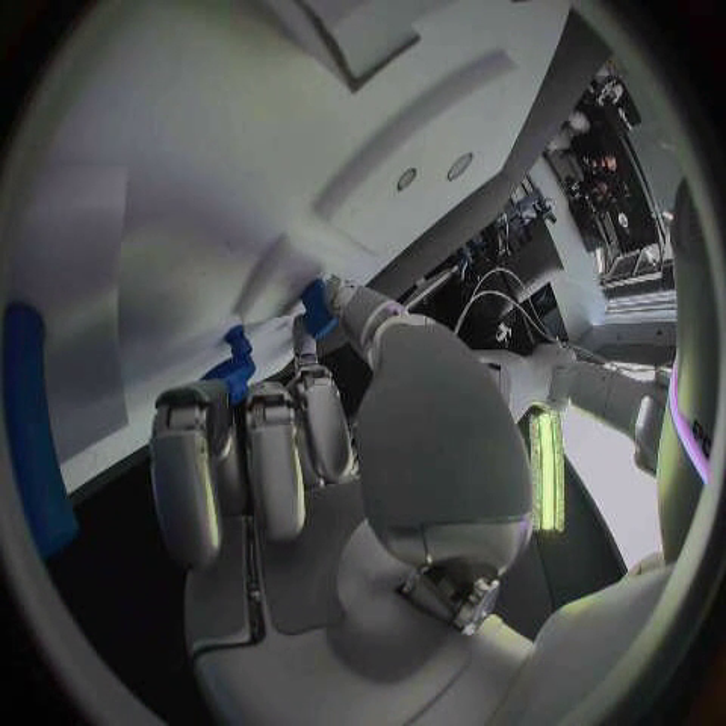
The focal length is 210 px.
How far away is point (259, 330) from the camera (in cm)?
15.1

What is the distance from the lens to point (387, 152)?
6.7cm

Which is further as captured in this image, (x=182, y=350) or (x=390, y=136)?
(x=182, y=350)

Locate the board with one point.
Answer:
(182, 182)

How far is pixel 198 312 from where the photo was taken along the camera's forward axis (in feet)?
0.265

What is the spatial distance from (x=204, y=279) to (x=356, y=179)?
0.235 ft

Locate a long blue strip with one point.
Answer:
(31, 425)

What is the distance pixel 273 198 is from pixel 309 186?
0.015m

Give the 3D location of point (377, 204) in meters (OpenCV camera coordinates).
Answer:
(0.011, -0.068, 0.097)

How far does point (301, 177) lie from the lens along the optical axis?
6.2cm

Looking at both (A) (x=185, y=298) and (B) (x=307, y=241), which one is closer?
(A) (x=185, y=298)

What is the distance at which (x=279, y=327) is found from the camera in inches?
6.86

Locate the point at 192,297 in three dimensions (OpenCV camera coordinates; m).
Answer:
(-0.071, -0.023, 0.070)

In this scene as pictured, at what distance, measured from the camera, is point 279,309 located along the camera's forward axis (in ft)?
0.422

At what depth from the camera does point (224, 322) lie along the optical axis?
0.348 ft

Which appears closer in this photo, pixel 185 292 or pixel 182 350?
pixel 185 292

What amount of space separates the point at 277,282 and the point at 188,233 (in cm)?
5.6

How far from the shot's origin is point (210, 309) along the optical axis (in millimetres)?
87

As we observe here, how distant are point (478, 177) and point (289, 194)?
0.177 meters
